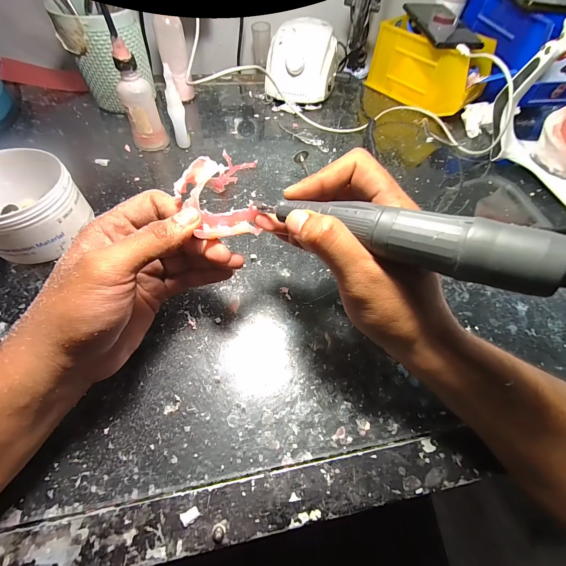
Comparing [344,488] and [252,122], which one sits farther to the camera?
[252,122]

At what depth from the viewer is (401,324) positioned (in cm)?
15.7

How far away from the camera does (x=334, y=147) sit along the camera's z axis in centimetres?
39.8

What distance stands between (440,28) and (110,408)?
75.0cm

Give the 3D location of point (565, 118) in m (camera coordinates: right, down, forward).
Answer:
(0.335, -0.195, 0.329)

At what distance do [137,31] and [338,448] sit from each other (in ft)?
1.701

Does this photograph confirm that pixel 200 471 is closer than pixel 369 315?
No

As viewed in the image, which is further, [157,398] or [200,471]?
[157,398]

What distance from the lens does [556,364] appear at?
0.804 feet

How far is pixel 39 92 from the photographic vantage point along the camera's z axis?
41.9cm

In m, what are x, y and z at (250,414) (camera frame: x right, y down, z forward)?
(-0.024, 0.099, 0.210)

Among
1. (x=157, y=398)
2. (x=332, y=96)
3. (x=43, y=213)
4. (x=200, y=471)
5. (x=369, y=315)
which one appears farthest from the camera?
(x=332, y=96)

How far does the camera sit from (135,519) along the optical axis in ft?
0.580

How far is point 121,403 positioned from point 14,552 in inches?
3.52

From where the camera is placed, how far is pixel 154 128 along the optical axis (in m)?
0.353

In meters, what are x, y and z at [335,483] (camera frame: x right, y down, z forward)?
(0.036, 0.138, 0.192)

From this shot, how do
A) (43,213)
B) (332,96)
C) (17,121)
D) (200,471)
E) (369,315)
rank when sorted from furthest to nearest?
(332,96) → (17,121) → (43,213) → (200,471) → (369,315)

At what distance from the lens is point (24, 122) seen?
0.386 m

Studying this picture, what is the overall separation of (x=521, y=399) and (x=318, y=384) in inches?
5.01

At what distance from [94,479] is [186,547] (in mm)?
74

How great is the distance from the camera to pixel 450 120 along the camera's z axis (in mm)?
451

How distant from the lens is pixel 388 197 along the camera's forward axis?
0.159m

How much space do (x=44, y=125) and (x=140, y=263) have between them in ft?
1.275
